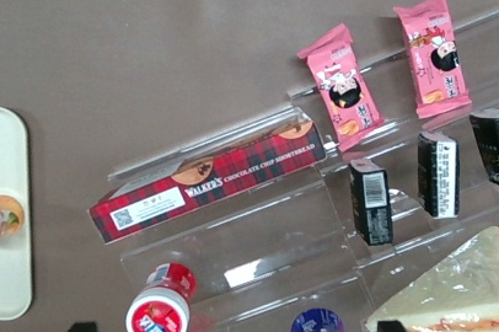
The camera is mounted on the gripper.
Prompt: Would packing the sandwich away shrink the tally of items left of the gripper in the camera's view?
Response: no

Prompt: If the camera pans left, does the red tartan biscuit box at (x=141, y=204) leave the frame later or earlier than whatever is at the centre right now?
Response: later

